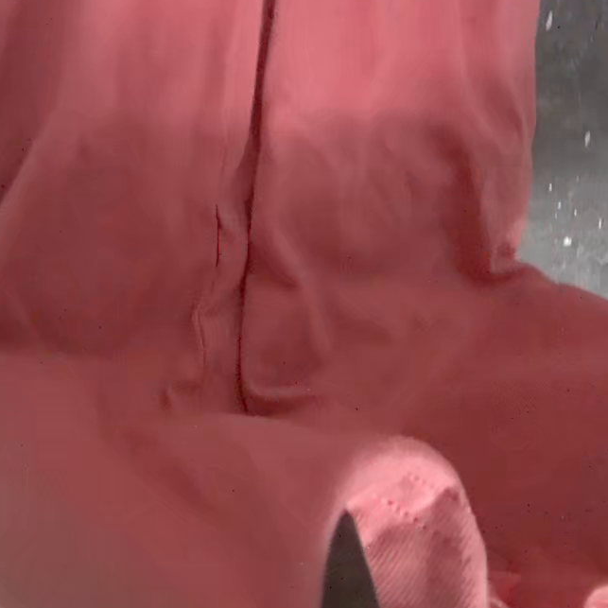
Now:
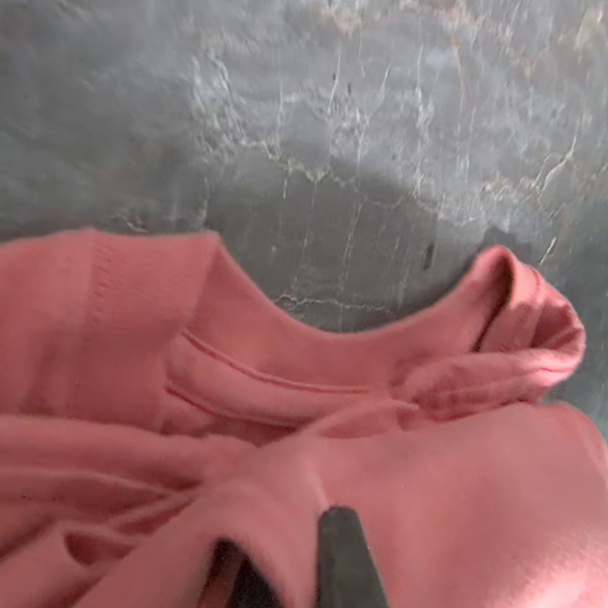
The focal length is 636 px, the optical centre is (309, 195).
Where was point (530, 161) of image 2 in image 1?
out of view
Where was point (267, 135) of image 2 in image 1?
out of view
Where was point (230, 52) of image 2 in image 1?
out of view
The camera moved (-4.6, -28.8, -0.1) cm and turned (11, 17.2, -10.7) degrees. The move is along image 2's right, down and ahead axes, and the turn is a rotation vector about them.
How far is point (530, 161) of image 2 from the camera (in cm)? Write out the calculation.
Match in image 1: out of view, so can't triangulate
Depth by eye ≈ 27.1 cm
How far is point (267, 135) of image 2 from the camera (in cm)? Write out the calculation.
Match in image 1: out of view, so can't triangulate
Depth by eye ≈ 15.3 cm
